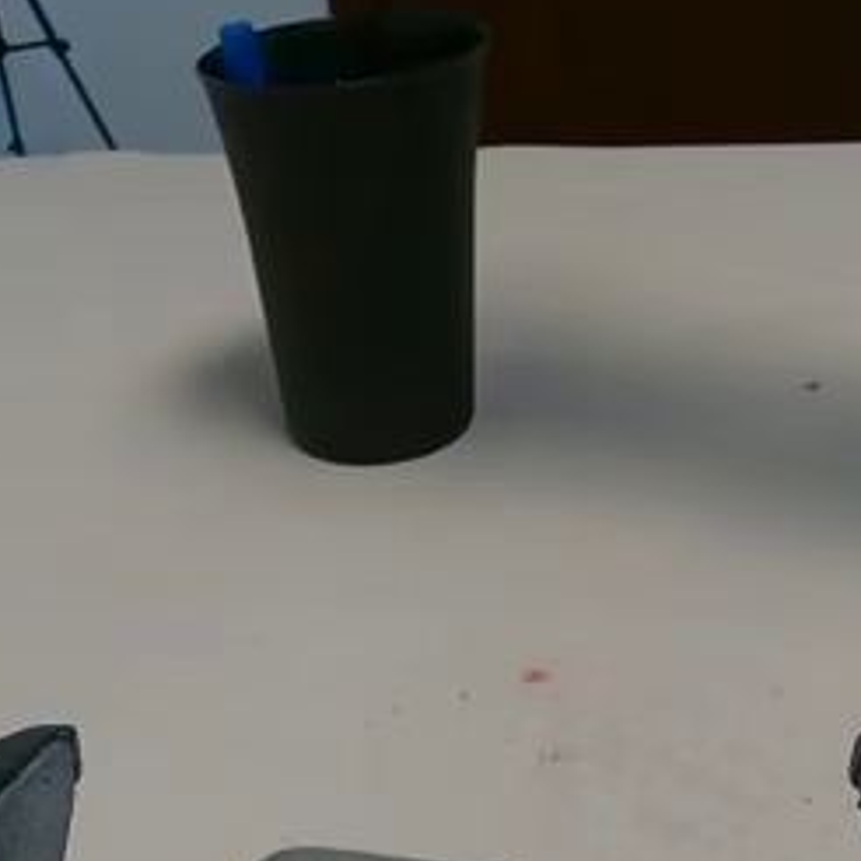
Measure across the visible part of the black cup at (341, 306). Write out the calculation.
True size: about 12.8 cm
Opposite edges: (341, 22), (341, 460)
Size in pixels = 460 - 22 = 438 px
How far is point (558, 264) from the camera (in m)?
0.529
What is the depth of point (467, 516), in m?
0.385
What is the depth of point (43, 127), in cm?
230.0
